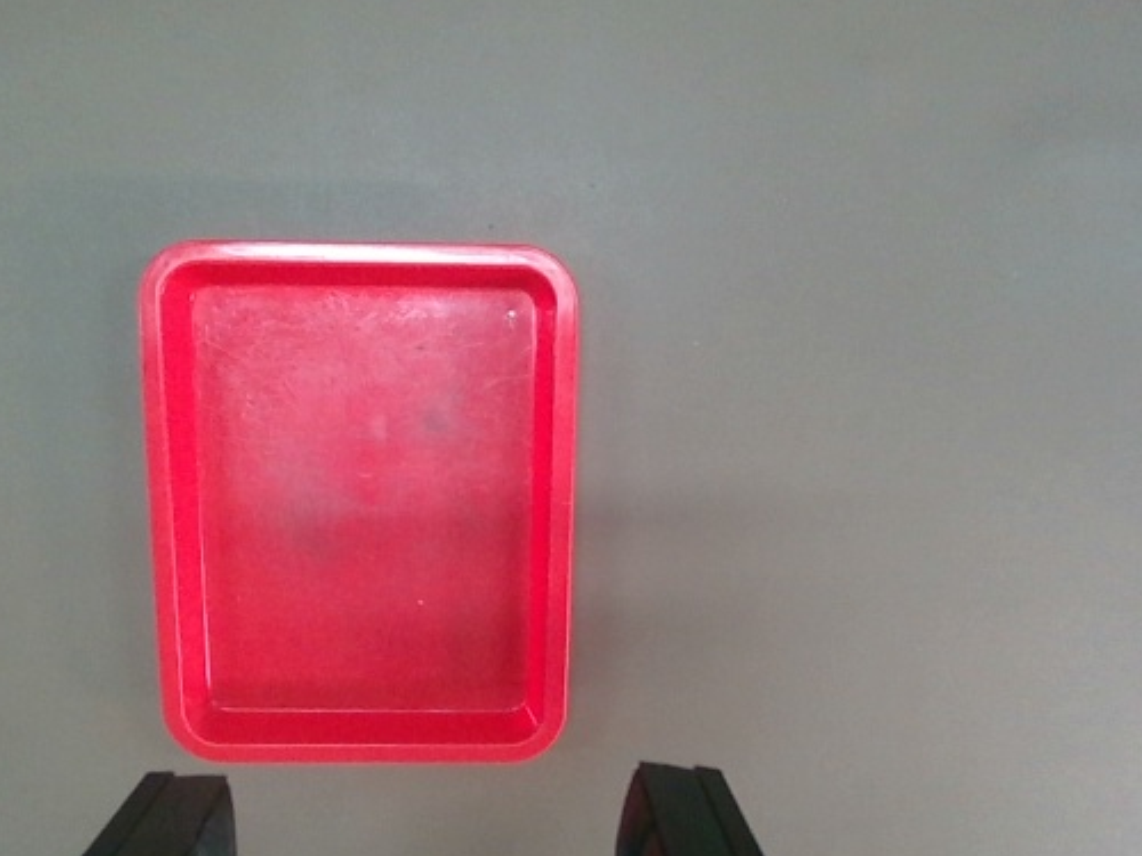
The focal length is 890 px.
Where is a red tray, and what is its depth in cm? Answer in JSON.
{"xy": [359, 407], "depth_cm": 57.0}
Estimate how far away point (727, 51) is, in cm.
53.6
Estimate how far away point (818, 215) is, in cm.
55.6
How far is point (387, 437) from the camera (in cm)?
57.4
